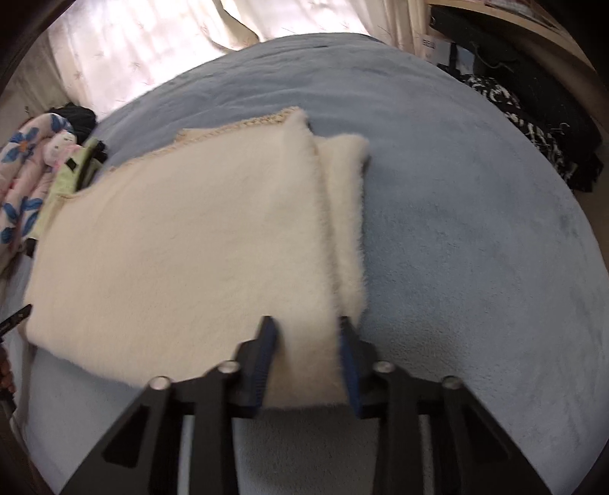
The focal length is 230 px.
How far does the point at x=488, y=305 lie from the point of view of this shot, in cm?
11.2 centimeters
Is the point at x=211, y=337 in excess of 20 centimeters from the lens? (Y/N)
N
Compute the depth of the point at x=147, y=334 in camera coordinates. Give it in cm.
13.2 centimeters
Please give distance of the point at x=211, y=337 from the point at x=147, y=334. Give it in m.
0.059 meters
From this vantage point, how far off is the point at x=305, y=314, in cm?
11.3 centimeters
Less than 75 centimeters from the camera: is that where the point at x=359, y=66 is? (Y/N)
Y
